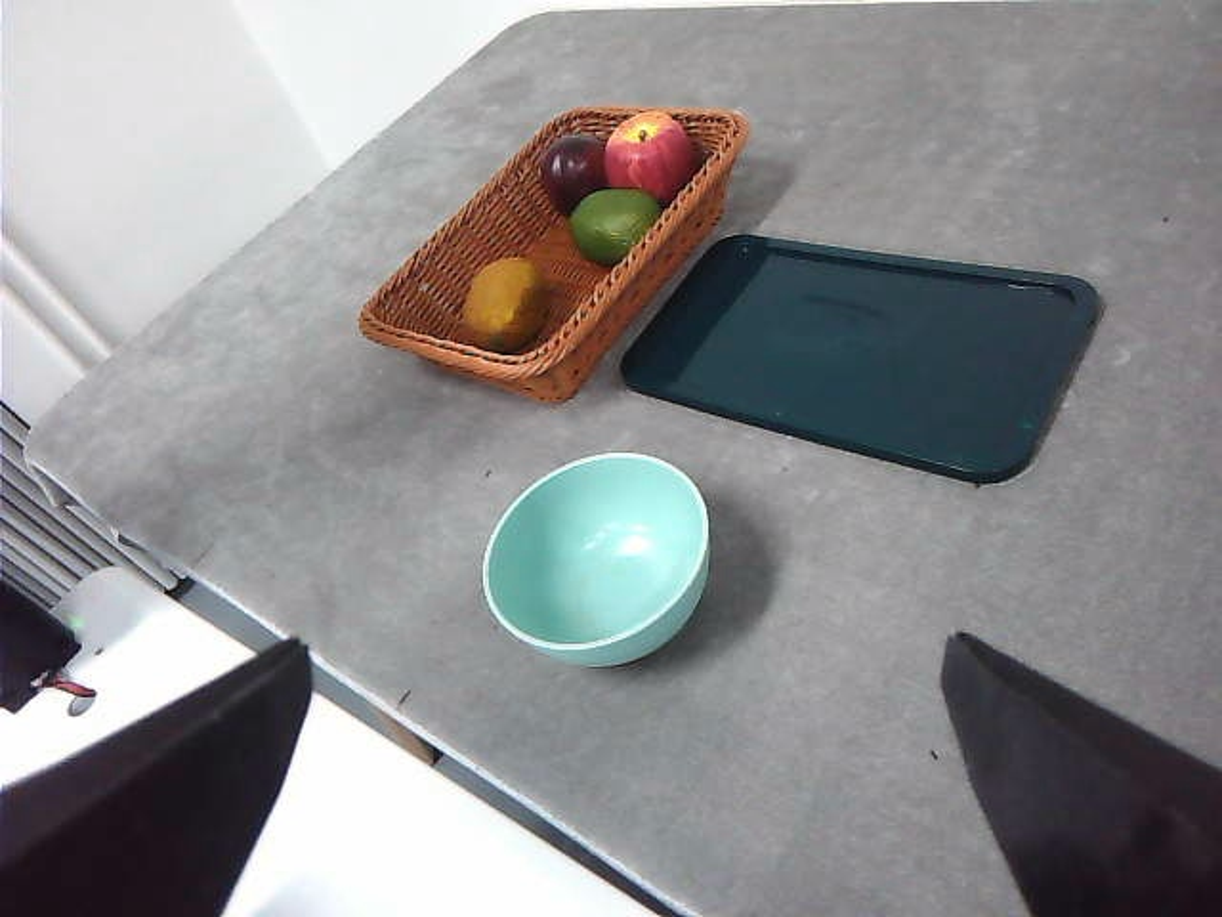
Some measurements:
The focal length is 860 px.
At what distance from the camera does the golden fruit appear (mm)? Roughly 604 millimetres.
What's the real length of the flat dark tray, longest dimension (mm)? It's 270 millimetres long.
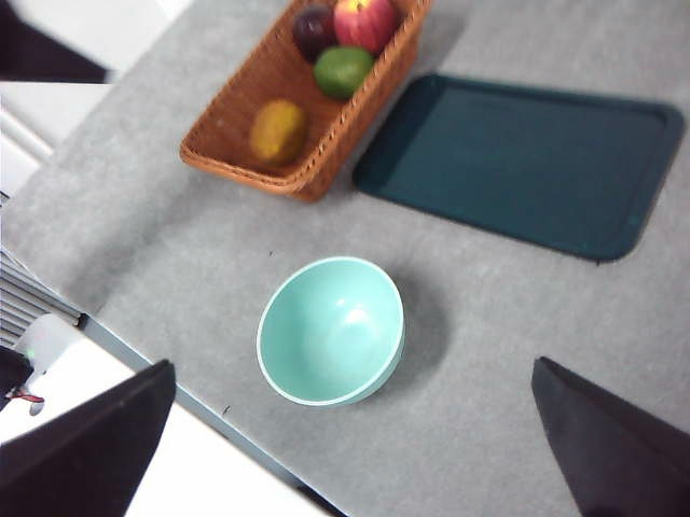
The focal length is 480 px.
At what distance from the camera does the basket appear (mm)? Roughly 576 millimetres.
